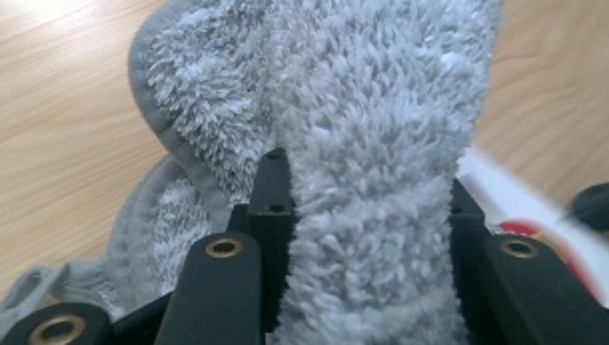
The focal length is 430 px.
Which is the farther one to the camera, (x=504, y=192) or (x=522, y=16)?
(x=522, y=16)

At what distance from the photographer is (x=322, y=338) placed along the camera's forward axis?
69 millimetres

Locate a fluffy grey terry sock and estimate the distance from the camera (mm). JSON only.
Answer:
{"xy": [376, 150], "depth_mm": 78}

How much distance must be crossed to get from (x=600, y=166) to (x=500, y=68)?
0.068 metres

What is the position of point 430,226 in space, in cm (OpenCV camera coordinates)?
(2.2, 1.0, 7.5)

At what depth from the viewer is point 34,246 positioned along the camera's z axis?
0.158 m

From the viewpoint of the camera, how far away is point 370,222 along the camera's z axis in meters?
0.074

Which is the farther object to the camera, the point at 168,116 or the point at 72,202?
the point at 72,202

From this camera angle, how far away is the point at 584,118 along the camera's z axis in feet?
0.681

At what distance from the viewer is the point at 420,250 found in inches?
2.89

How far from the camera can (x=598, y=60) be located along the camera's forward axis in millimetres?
231

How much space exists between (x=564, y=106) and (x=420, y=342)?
0.624 feet

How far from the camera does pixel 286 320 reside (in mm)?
75

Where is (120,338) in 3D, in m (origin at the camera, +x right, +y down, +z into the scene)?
(-0.028, 0.025, 0.066)

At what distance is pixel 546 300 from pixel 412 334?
21 mm

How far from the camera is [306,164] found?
0.084m

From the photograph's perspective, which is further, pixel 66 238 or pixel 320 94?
pixel 66 238

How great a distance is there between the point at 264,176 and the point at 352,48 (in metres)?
0.033
